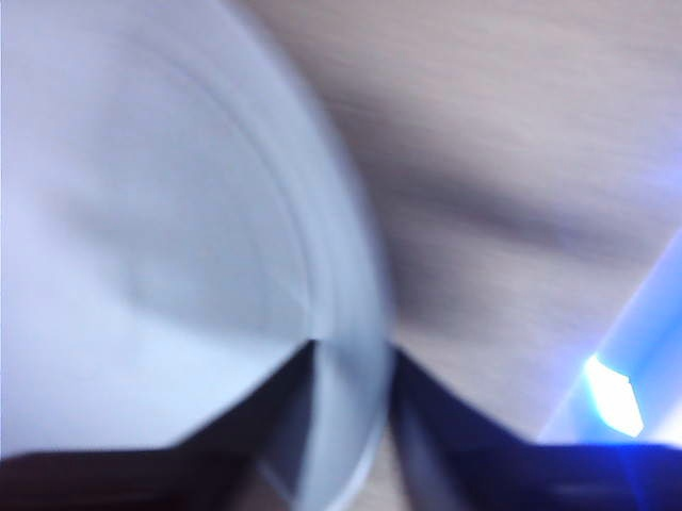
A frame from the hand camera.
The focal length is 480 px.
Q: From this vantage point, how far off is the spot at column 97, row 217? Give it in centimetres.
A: 16.1
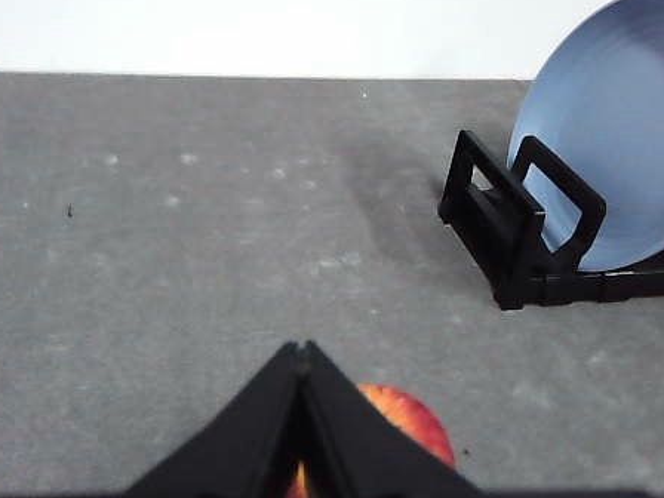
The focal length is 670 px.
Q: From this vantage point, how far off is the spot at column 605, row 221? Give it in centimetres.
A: 48.8
